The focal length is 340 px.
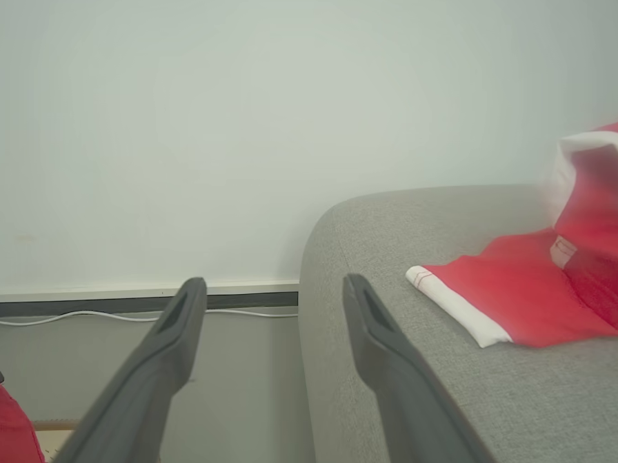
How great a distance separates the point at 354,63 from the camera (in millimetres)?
574

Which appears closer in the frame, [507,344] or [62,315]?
[507,344]

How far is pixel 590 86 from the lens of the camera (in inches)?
25.00

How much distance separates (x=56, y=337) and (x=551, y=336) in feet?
2.85

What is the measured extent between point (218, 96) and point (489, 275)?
0.48 metres

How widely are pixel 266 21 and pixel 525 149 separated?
20.42 inches

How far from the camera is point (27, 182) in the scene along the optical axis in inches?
23.23

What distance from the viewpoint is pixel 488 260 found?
1.040 ft

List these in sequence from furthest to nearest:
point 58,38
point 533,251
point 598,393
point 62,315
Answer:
point 62,315 → point 58,38 → point 533,251 → point 598,393

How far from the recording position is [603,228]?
0.24m

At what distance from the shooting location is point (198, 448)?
50.5 centimetres

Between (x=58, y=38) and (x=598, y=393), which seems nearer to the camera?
(x=598, y=393)

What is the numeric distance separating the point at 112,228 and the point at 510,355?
693mm

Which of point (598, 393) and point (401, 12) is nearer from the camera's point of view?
point (598, 393)

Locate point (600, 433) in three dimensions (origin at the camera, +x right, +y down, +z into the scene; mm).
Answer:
(162, 112, 194)

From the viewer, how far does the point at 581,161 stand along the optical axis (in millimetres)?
246

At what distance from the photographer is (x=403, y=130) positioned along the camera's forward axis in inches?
25.26

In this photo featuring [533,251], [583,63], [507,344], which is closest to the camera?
[507,344]

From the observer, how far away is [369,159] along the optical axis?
0.66 meters

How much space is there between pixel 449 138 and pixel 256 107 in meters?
0.35

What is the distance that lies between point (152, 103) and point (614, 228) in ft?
1.97

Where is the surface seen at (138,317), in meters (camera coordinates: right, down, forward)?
(-0.402, 0.203, 0.747)

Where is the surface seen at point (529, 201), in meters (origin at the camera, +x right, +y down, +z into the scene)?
(0.268, -0.036, 0.452)
